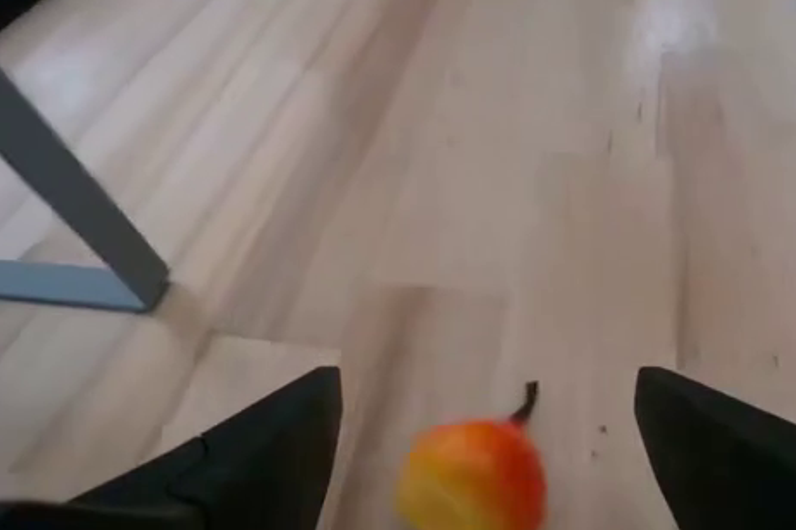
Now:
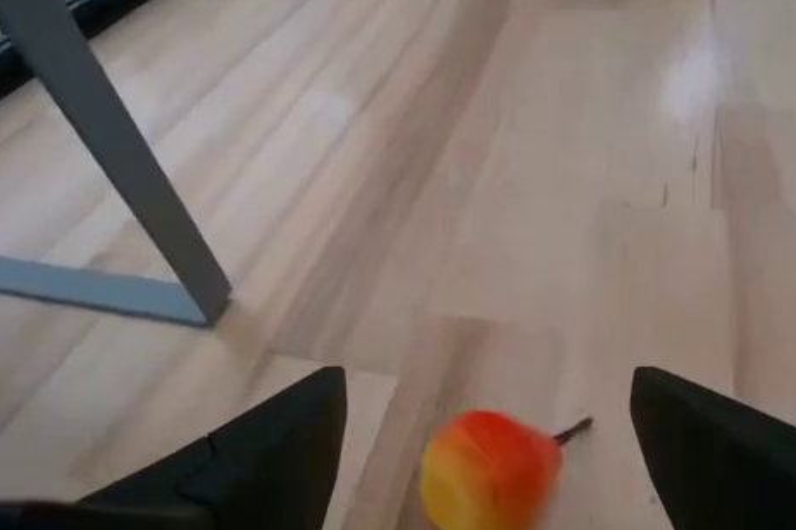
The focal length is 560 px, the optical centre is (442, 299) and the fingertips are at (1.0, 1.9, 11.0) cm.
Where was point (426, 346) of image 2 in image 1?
[367, 316]
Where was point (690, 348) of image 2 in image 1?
[632, 303]
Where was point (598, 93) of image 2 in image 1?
[545, 43]
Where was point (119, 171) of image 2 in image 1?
[27, 162]
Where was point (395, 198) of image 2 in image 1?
[336, 166]
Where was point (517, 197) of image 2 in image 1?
[460, 156]
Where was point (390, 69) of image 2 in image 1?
[332, 28]
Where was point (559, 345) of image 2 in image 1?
[500, 307]
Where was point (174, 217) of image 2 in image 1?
[91, 202]
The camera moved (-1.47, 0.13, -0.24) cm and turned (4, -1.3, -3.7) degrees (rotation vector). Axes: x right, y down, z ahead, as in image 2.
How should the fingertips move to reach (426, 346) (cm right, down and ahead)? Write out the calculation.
Same point in image 1: (367, 316)
Lens distortion: small
With the camera's turn undone = (367, 316) rotated by (-4, 1.3, 3.7) degrees = (377, 351)
Shift in x = 377 - 426 = -49 px
Pixels from centre = 377 - 442 = -65 px
Depth = (focal length · move right - pixels from centre · move ahead) / shift = (560 · (-1.47) - (-65) · (-0.24)) / (-49) = (-823.2 - 15.6) / (-49) = -838.8 / (-49) = 17.1 cm
Right of the camera = (x - centre x) · depth / focal length = (426 - 442) · 17.1 / 560 = -0.5 cm
Down from the camera = (y - centre y) · depth / focal length = (346 - 299) · 17.1 / 560 = 1.4 cm
From the fingertips = (right, down, depth) - fingertips = (-0.5, 1.4, 17.1) - (1.0, 1.9, 11.0) = (-1.5, -0.5, 6.1) cm
Would the fingertips close on that exact spot? no
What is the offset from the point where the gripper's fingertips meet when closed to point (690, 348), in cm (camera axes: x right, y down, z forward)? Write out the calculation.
Same point in image 1: (632, 303)
Lens distortion: small
With the camera's turn undone = (632, 303) rotated by (-4, 1.3, 3.7) degrees = (645, 355)
Shift in x = 645 - 690 = -45 px
Pixels from centre = 645 - 442 = 203 px
Depth = (focal length · move right - pixels from centre · move ahead) / shift = (560 · (-1.47) - 203 · (-0.24)) / (-45) = (-823.2 - (-48.72)) / (-45) = -774.48 / (-45) = 17.2 cm
Right of the camera = (x - centre x) · depth / focal length = (690 - 442) · 17.2 / 560 = 7.6 cm
Down from the camera = (y - centre y) · depth / focal length = (348 - 299) · 17.2 / 560 = 1.5 cm
From the fingertips = (right, down, depth) - fingertips = (7.6, 1.5, 17.2) - (1.0, 1.9, 11.0) = (6.6, -0.4, 6.2) cm
Would the fingertips close on that exact spot? no
